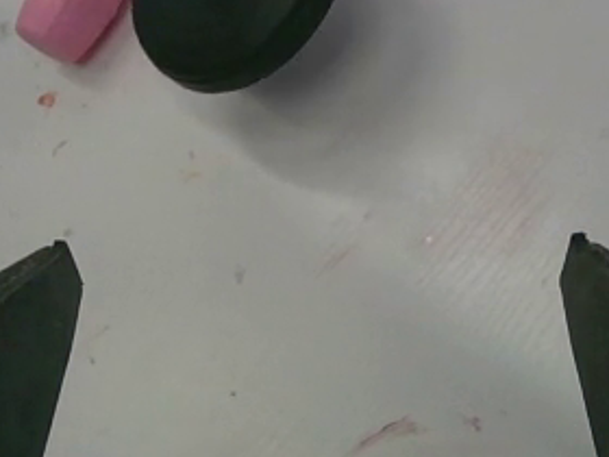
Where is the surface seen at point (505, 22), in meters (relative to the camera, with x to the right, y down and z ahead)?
(0.089, -0.091, 0.369)

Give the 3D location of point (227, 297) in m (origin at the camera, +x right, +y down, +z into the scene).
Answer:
(-0.034, 0.030, 0.388)

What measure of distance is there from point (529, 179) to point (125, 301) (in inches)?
7.76

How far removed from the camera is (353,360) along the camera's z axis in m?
0.35

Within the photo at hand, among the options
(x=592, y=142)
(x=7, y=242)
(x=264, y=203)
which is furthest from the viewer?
(x=7, y=242)

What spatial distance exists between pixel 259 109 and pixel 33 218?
138 mm

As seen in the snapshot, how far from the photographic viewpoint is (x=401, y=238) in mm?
359

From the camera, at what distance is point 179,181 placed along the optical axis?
1.382ft

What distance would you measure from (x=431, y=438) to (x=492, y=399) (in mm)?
28

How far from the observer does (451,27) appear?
1.248 feet

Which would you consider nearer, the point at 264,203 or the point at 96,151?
the point at 264,203

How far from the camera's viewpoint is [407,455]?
331 mm

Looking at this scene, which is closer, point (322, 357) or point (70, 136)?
point (322, 357)

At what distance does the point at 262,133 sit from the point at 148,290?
9.0cm

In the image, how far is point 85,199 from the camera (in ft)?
1.46

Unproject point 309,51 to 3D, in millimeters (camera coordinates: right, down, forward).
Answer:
(3, -86, 411)

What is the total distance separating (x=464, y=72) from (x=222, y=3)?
10.9 cm

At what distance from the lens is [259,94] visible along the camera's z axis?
417 millimetres

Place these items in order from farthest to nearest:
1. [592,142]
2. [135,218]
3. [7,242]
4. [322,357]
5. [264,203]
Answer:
[7,242], [135,218], [264,203], [322,357], [592,142]

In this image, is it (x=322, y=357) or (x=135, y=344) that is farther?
(x=135, y=344)

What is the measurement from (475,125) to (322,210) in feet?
0.25

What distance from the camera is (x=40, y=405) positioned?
5.39 inches

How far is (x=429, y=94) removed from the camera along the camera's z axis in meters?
0.37
